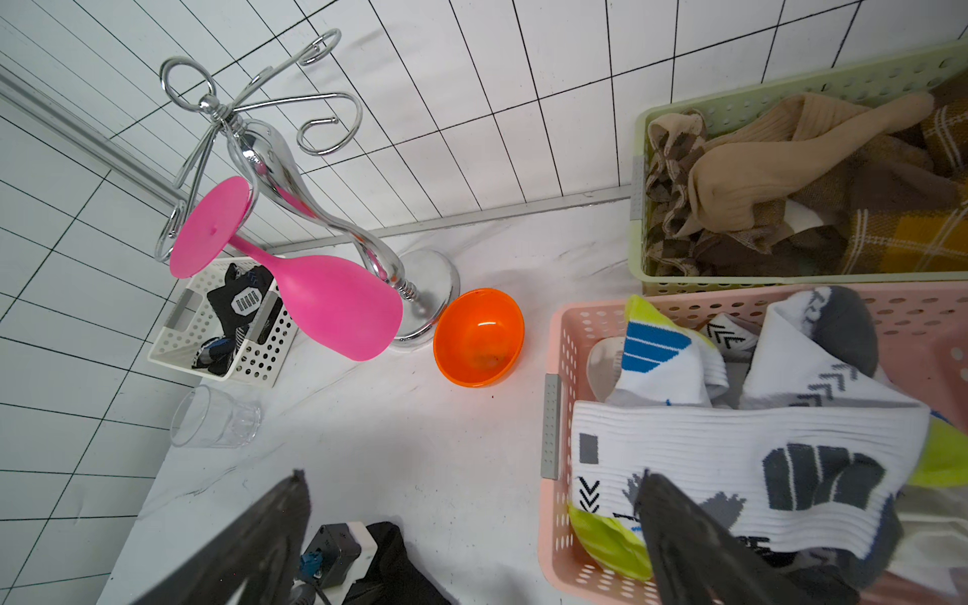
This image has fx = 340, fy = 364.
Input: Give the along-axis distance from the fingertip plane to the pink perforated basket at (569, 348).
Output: Roughly 222 millimetres ahead of the tips.
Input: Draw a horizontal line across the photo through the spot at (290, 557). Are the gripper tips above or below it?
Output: In the photo, the gripper tips are above the spot at (290, 557).
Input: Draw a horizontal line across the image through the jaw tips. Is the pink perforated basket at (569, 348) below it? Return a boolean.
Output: False.
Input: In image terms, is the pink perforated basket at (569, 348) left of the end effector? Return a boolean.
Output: False
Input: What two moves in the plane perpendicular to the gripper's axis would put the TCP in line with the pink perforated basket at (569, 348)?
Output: It's 97 millimetres right and 102 millimetres down.
